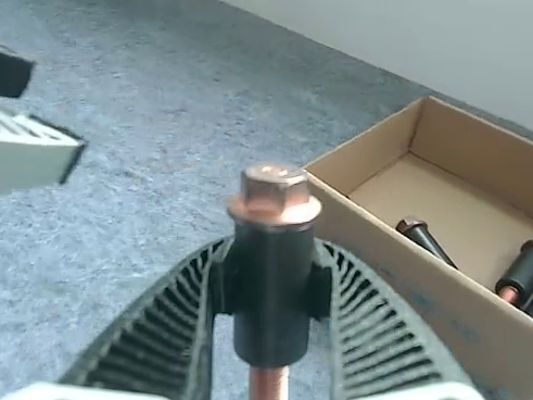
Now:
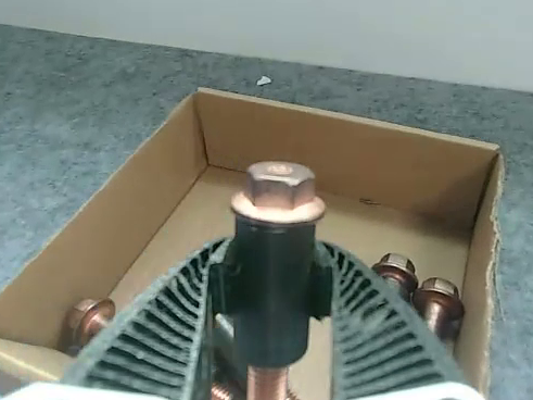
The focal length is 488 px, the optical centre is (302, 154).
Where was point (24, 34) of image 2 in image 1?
[280, 31]
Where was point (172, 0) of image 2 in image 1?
[401, 37]
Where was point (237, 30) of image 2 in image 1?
[441, 72]
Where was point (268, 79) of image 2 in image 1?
hidden
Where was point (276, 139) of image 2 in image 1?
[470, 146]
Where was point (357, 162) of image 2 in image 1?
[527, 179]
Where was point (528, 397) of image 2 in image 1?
out of view
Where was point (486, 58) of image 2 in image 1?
out of view
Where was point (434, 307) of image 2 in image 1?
out of view
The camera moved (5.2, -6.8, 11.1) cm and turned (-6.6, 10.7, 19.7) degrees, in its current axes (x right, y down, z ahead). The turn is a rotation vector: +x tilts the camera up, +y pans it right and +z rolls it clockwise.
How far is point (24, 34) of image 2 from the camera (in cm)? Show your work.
In image 1: (280, 31)
Lens distortion: small
Without the rotation = (280, 31) rotated by (6.6, -10.7, -19.7) degrees = (132, -3)
Disparity in x = 132 - 24 = 108 px
Pixels from centre = 132 - 302 = -170 px
Depth = (focal length × move right - pixels from centre × move ahead) / disparity = (488 × 5.2 - (-170) × 11.1) / 108 = (2537.6 - (-1887)) / 108 = 4424.6 / 108 = 41.0 cm
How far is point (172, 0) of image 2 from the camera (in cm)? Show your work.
In image 1: (401, 37)
Lens distortion: small
Without the rotation = (401, 37) rotated by (6.6, -10.7, -19.7) degrees = (256, -34)
Disparity in x = 256 - 172 = 84 px
Pixels from centre = 256 - 302 = -46 px
Depth = (focal length × move right - pixels from centre × move ahead) / disparity = (488 × 5.2 - (-46) × 11.1) / 84 = (2537.6 - (-510.6)) / 84 = 3048.2 / 84 = 36.3 cm
